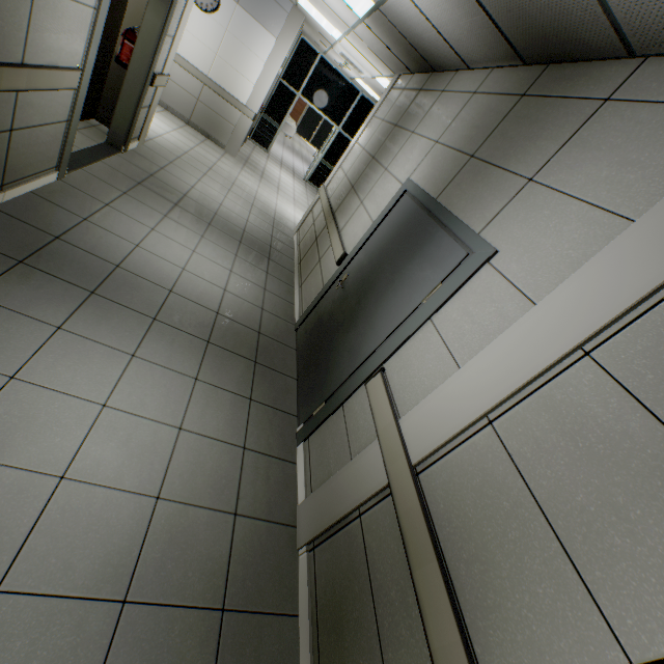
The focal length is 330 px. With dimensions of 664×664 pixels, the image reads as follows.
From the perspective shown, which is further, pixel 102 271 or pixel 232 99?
pixel 232 99

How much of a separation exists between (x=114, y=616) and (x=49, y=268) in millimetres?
2504

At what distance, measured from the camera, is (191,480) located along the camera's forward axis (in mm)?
2170

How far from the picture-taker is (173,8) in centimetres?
410

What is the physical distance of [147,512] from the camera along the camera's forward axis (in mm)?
1901

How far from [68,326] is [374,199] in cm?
332

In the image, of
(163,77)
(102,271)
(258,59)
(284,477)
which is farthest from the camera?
(258,59)

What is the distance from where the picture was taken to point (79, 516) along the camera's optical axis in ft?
5.60

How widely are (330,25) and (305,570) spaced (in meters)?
8.20

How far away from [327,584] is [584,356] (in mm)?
1834

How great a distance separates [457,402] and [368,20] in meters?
5.11

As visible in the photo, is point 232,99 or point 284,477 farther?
point 232,99

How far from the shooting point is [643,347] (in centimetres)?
118

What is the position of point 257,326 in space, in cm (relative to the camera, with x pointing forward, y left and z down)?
(385, 86, -7)

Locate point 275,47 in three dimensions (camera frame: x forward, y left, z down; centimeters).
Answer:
(730, 124, -626)

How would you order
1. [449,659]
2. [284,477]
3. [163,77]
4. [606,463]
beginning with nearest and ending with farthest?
[606,463], [449,659], [284,477], [163,77]

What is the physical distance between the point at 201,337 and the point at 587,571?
9.93 ft

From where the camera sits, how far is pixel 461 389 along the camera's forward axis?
172 cm

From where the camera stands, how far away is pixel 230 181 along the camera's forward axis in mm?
6980

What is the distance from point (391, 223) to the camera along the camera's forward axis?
331cm

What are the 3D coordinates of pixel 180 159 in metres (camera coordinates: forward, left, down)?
(6.10, 2.79, -3.17)

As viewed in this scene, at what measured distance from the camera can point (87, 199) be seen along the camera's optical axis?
360 cm

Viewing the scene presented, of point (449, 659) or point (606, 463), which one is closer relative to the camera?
point (606, 463)
